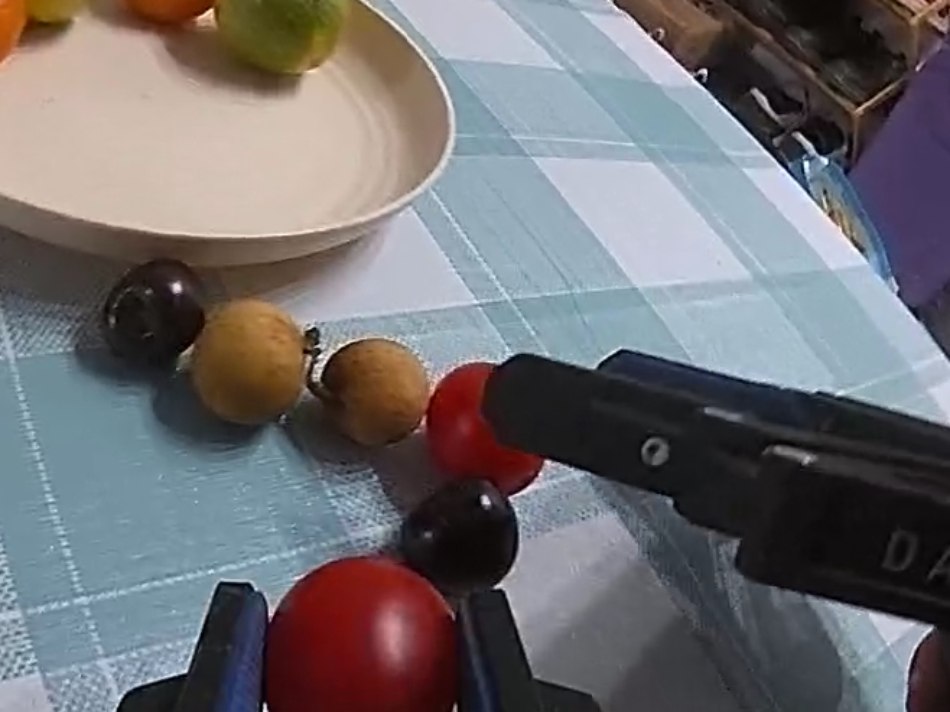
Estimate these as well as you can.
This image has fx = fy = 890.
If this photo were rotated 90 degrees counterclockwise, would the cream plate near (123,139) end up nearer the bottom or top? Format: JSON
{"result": "bottom"}
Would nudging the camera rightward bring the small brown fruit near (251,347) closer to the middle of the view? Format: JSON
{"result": "no"}
